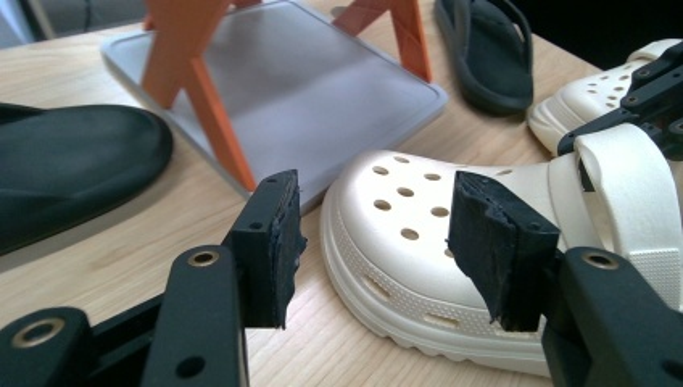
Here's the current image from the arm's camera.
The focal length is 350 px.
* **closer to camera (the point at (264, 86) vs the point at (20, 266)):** the point at (20, 266)
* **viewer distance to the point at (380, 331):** 20.2cm
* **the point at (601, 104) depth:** 30.5cm
